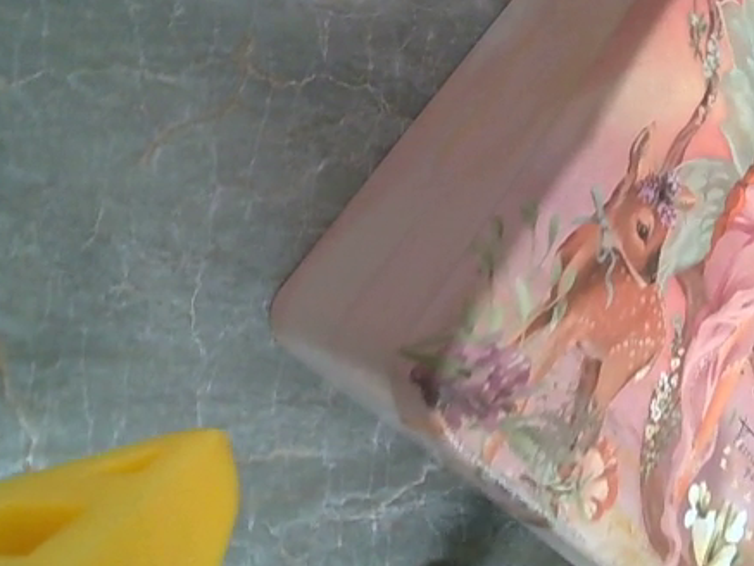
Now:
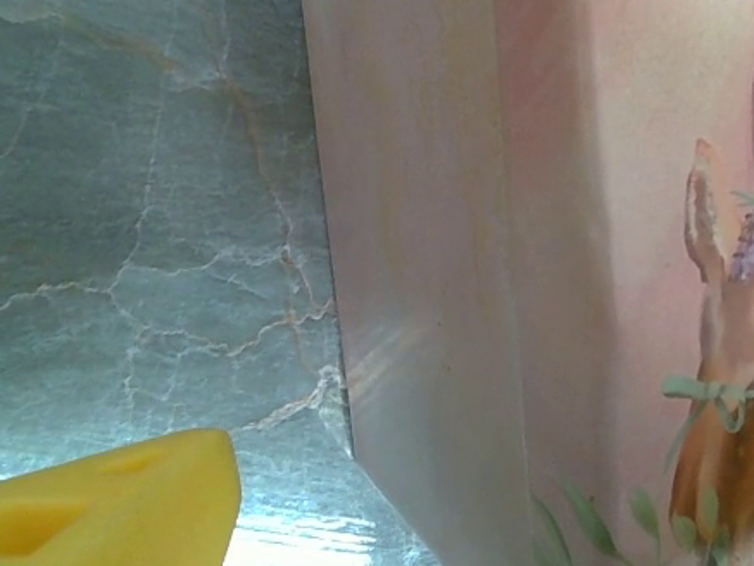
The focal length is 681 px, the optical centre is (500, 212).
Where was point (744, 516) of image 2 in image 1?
moved
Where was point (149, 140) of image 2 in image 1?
out of view
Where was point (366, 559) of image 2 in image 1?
out of view
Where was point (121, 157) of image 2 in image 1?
out of view
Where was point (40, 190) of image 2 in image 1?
out of view
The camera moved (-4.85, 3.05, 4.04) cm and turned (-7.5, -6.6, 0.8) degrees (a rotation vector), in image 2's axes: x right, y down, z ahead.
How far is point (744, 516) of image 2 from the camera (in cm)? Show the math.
In image 1: it moved, so can't triangulate
Depth by eye ≈ 8.6 cm
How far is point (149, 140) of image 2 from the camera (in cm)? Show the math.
In image 1: out of view, so can't triangulate
Depth by eye ≈ 11.9 cm
